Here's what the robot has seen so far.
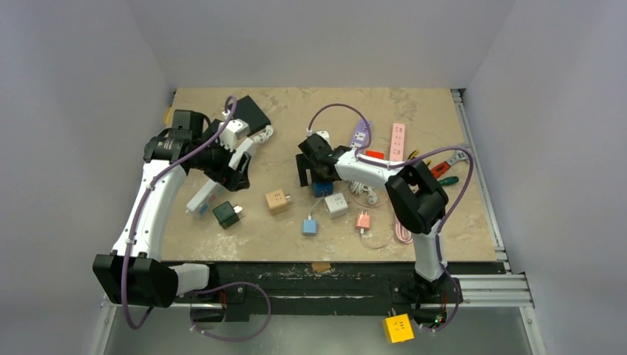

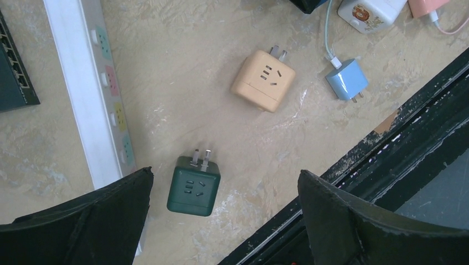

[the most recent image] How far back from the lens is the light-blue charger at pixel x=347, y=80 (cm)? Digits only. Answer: 32.4
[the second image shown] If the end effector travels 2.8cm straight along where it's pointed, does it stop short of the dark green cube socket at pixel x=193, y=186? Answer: Yes.
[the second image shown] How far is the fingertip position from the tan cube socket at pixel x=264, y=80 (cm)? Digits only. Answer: 15.8
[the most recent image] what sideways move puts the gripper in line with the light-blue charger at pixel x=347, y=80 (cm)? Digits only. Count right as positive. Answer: 15.8
